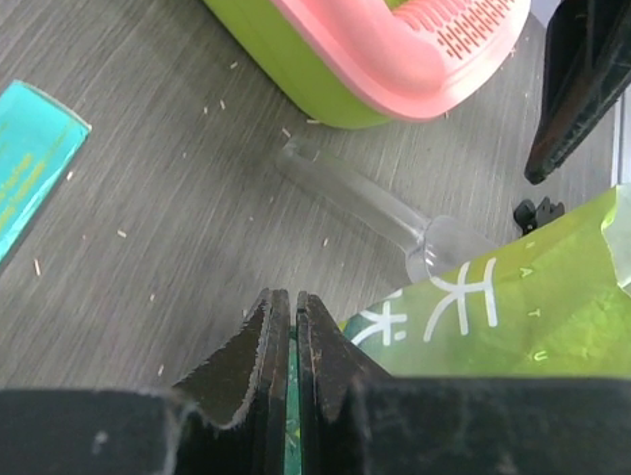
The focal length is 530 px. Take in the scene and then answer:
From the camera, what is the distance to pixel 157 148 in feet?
1.04

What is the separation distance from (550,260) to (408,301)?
0.05 m

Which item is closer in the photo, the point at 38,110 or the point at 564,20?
the point at 564,20

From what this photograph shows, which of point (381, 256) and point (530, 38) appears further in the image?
point (530, 38)

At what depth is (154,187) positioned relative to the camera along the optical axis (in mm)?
311

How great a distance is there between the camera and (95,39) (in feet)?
1.03

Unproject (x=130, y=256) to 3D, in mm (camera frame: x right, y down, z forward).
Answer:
(-103, 11, 293)

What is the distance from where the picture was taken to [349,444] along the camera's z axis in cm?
4.4

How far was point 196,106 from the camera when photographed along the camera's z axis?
34.1cm

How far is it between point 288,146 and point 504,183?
0.25 metres

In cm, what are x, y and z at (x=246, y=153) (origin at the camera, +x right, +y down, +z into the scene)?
(-4.6, -5.6, 35.3)

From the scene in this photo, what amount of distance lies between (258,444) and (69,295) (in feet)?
0.77

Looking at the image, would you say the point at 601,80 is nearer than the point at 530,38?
Yes

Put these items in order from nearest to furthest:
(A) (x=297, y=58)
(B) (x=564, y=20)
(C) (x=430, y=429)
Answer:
(C) (x=430, y=429), (B) (x=564, y=20), (A) (x=297, y=58)

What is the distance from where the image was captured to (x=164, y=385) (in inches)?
11.23

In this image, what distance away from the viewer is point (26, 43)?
0.951 feet

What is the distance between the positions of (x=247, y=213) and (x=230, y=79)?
0.312 ft

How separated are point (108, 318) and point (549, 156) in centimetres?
22.3

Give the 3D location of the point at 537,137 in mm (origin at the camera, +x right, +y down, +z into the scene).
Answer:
(83, -37, 199)

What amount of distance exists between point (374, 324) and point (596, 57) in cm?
12.1

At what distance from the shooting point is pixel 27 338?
0.26m

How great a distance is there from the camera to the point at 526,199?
0.51m

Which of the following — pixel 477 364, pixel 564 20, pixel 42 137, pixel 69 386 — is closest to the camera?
pixel 477 364
